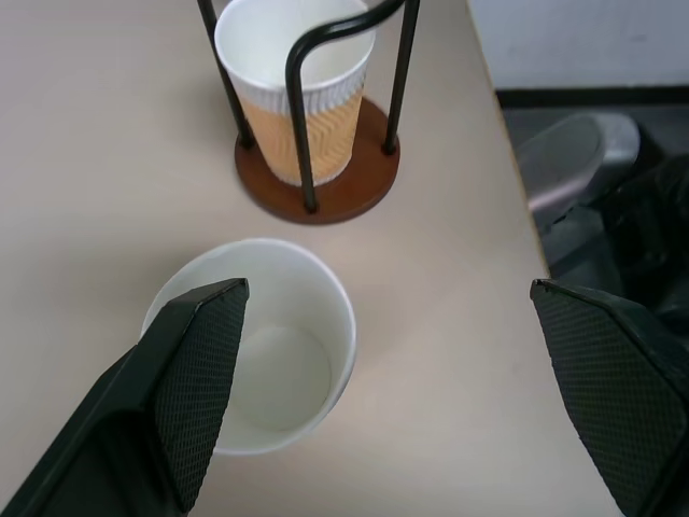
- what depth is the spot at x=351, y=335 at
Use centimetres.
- 15.7 centimetres
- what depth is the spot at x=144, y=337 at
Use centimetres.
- 7.0 centimetres
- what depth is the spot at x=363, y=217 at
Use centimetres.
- 26.0 centimetres
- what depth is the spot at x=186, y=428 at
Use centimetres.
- 6.9 centimetres
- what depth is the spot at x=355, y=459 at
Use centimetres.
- 20.8 centimetres
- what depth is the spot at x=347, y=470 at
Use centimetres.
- 20.6 centimetres
